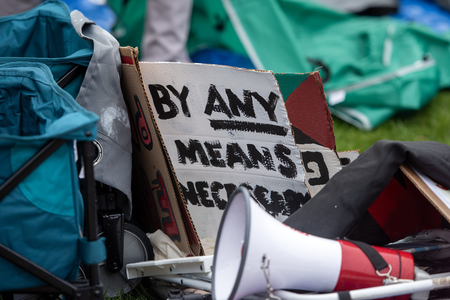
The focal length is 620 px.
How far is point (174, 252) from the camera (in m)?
1.331
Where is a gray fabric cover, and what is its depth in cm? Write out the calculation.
Pixel: (106, 107)
Edges: (77, 10), (128, 219)
Span in pixels = √((128 - 77)² + (219 - 10)²) = 215 px
True span ≈ 43.7 cm
Depth = focal length × true span / span in pixels = 620 × 43.7 / 215 = 126.0 cm
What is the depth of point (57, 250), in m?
1.039
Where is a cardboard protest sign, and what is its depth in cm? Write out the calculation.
Pixel: (152, 166)
Edges: (122, 47), (181, 250)
Span in pixels = √((181 - 122)² + (250 - 47)²) = 211 px
True span ≈ 44.8 cm
Depth = focal length × true span / span in pixels = 620 × 44.8 / 211 = 131.6 cm
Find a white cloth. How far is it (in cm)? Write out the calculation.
Pixel: (164, 246)
Edges: (145, 233), (185, 257)
Span in pixels = √((185 - 145)² + (257 - 233)²) = 47 px
True span ≈ 10.0 cm
Depth = focal length × true span / span in pixels = 620 × 10.0 / 47 = 131.9 cm
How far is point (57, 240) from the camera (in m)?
1.035
